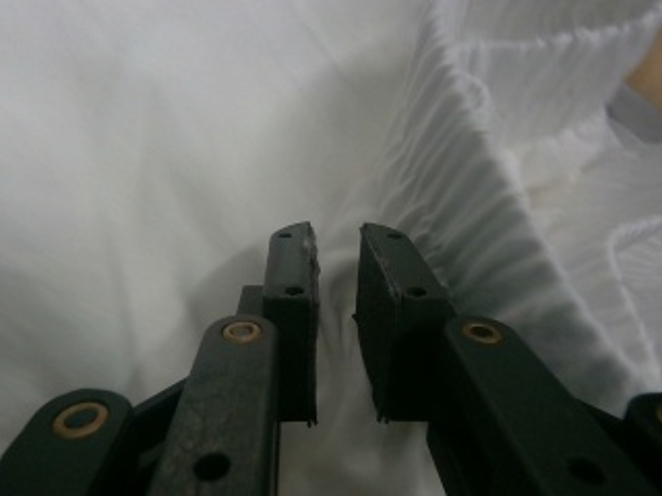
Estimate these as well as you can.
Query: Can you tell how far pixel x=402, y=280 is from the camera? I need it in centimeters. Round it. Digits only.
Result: 8
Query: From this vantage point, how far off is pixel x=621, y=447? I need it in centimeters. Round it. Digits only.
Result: 6
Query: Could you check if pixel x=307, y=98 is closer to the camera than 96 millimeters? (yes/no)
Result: No
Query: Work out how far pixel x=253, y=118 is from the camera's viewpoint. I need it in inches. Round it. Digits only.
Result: 7
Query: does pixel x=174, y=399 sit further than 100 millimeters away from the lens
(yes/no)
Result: No
